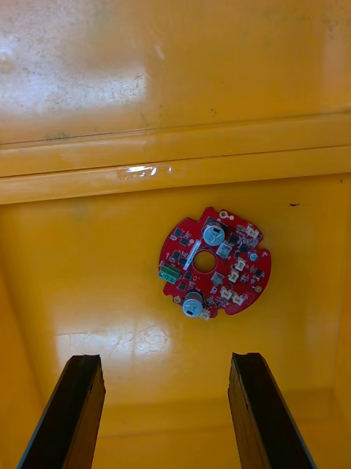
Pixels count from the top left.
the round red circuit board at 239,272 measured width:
91 mm
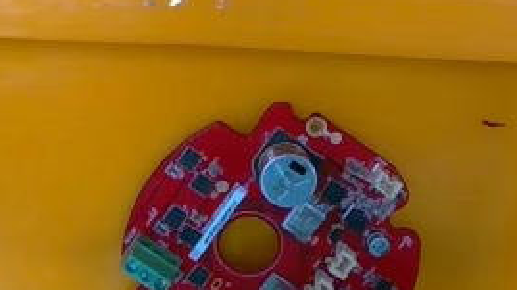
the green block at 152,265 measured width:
17 mm
